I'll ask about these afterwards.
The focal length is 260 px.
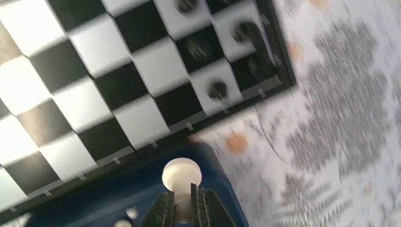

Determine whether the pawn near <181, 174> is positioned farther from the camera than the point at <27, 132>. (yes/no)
no
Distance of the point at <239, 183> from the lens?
approximately 257 mm
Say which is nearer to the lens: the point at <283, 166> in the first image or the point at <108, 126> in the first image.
the point at <108, 126> in the first image
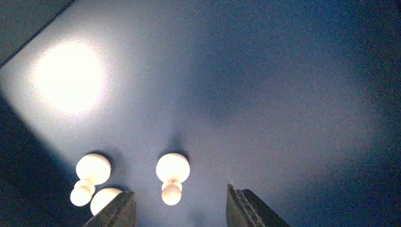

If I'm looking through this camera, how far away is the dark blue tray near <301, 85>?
approximately 114 mm
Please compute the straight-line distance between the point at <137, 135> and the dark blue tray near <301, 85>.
approximately 75 mm
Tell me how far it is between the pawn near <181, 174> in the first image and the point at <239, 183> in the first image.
approximately 169 mm
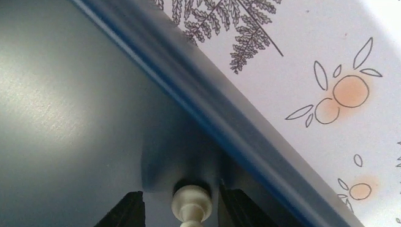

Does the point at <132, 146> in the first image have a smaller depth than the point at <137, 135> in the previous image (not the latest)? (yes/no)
no
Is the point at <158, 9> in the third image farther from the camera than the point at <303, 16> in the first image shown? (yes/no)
no
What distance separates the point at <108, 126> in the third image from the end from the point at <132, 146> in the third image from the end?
approximately 25 mm
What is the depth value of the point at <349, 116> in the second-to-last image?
approximately 121 mm
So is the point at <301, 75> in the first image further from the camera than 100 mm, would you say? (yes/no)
yes
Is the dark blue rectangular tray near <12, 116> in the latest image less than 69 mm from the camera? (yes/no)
no
